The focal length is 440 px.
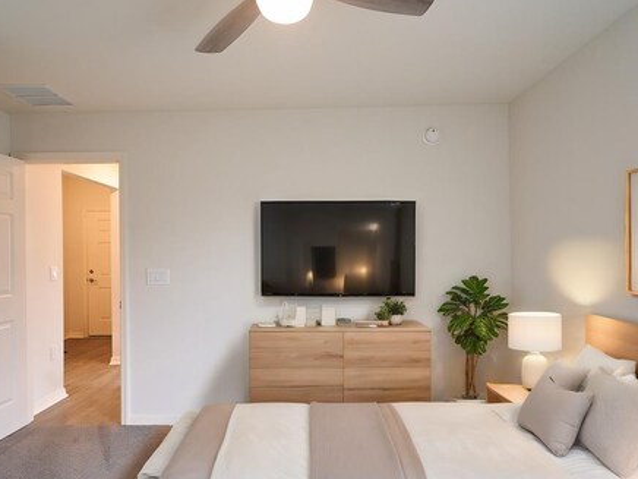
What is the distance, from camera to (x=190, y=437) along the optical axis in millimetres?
2118

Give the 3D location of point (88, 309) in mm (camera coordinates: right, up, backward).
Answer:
(-3985, -1222, -7555)

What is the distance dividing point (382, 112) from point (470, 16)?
149 cm

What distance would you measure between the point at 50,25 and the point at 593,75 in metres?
3.09

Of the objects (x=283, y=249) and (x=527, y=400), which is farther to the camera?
(x=283, y=249)

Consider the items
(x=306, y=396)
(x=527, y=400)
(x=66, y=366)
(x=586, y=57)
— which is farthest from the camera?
(x=66, y=366)

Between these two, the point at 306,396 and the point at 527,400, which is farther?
the point at 306,396

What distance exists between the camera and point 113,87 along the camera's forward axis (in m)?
3.29

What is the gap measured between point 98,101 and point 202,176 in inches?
39.1

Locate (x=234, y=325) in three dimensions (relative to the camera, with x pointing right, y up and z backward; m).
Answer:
(-0.73, -0.75, -3.82)

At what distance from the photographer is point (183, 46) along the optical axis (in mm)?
2669

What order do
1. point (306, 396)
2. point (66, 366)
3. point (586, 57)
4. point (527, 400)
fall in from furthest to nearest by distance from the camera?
1. point (66, 366)
2. point (306, 396)
3. point (586, 57)
4. point (527, 400)

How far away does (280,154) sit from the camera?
3.87m

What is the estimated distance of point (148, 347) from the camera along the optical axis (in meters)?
3.79

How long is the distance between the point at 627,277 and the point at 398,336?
155cm

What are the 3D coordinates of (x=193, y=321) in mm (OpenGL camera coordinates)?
(-1089, -716, -3814)

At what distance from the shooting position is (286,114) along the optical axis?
3.87 meters

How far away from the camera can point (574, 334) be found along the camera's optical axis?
9.29ft

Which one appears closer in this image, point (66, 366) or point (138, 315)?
point (138, 315)

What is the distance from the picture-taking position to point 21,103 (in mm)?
3569

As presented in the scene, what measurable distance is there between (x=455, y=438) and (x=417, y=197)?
2227 mm

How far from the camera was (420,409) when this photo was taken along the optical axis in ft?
8.25

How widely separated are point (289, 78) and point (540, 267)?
2.30 metres
